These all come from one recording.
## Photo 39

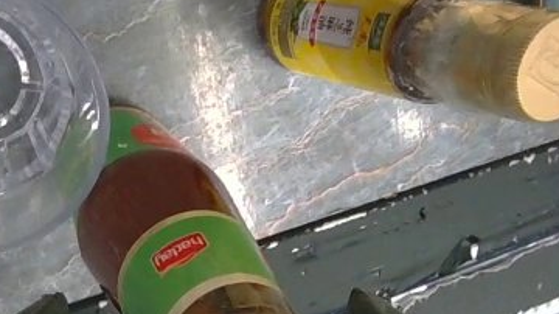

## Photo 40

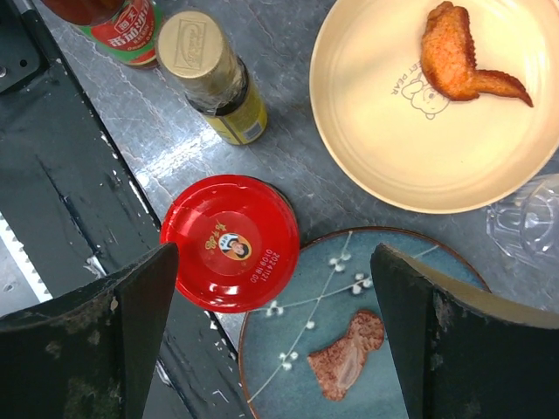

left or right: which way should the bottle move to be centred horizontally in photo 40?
right
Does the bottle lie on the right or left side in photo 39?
left
